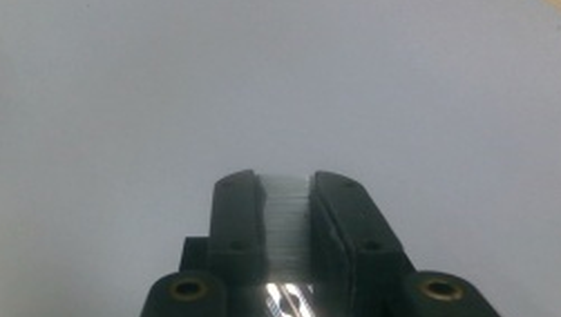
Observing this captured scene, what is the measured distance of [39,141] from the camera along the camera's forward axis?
22.7 centimetres

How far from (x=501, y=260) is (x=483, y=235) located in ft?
0.04

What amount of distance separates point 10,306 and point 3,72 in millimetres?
141

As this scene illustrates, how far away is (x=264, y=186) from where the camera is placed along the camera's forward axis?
0.11m

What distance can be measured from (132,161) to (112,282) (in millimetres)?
59

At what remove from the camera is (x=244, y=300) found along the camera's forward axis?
0.246ft

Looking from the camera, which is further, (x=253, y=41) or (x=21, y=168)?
(x=253, y=41)

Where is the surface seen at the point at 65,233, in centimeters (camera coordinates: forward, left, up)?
(19.7, 9.1, -3.2)

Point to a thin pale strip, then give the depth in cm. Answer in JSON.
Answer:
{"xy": [284, 215], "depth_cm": 10.0}

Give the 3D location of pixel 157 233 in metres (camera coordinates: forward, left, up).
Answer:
(0.196, 0.051, -0.031)

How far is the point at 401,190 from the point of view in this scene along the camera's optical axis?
0.678ft

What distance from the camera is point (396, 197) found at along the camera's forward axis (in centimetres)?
20.5

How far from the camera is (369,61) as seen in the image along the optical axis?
25.5cm

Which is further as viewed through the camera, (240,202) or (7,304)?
(7,304)

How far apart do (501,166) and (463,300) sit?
161 millimetres

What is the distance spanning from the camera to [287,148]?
221mm

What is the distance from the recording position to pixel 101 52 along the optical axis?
10.43 inches

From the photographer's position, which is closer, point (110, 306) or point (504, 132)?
point (110, 306)
